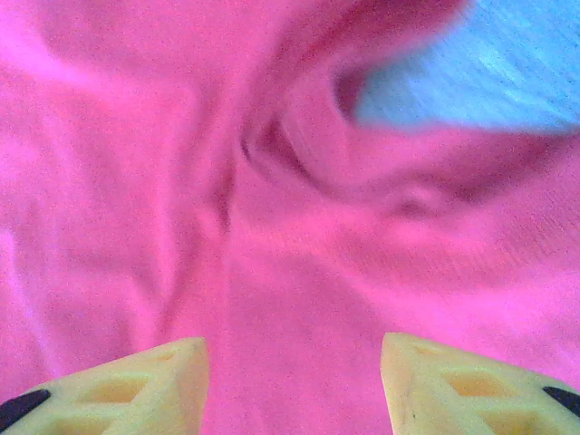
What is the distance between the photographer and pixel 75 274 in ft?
0.538

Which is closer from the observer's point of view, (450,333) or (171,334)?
(450,333)

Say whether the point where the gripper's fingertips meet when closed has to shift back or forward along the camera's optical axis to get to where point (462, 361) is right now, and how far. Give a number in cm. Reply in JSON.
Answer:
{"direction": "back", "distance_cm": 2.0}

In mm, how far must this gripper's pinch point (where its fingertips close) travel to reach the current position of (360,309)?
57

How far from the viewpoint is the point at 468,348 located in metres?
0.139

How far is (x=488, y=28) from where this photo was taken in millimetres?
122

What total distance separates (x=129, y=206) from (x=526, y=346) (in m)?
0.172

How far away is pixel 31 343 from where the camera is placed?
17.4 cm

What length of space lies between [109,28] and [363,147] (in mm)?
115

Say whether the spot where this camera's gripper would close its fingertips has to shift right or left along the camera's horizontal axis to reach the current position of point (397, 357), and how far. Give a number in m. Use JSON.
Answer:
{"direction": "right", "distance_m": 0.023}

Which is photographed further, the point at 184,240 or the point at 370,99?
the point at 184,240

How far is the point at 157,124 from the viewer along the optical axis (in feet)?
0.483

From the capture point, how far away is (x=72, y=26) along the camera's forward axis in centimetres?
14.7

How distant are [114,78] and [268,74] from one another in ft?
0.218

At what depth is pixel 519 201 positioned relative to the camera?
0.421 feet

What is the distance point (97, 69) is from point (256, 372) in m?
0.147

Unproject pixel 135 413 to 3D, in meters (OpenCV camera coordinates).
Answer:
(-0.026, 0.032, 0.058)

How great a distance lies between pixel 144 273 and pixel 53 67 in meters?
0.097

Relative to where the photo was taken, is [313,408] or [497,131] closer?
[497,131]

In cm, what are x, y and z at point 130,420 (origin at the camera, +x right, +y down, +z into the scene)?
(-2.6, 3.2, 5.6)

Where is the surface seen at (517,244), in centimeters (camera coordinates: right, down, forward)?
(8.4, 1.0, 13.0)

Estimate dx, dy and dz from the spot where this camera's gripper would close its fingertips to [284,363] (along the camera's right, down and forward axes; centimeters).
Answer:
(-0.4, 2.8, 5.9)

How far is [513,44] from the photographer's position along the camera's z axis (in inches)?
4.79

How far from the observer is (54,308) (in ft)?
0.553

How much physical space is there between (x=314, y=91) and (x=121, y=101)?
0.081m
